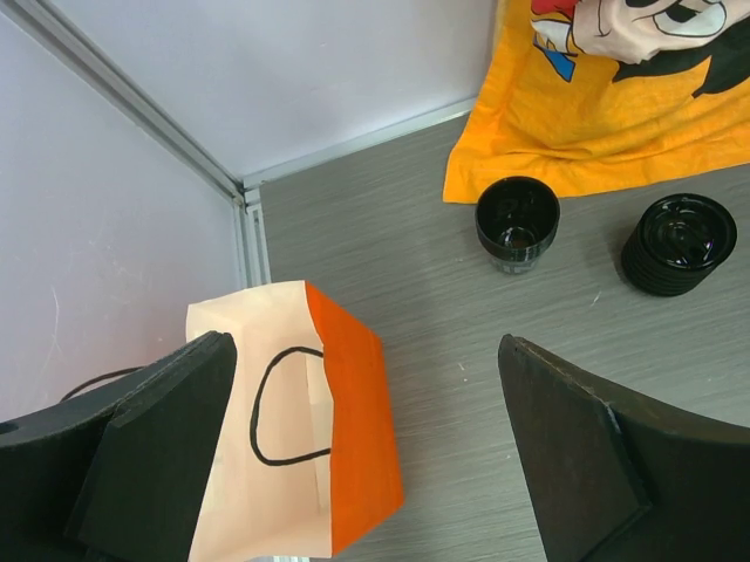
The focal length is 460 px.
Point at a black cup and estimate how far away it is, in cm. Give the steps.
Position in the image: (683, 237)
Edge pixels: (645, 212), (707, 274)
Span in pixels = √((707 − 645)² + (274 − 212)²) = 88 px
Real span ≈ 8.9 cm
Depth = focal length × real span / span in pixels = 460 × 8.9 / 88 = 46.5 cm
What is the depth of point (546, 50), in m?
0.54
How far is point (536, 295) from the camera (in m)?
0.59
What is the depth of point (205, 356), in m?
0.12
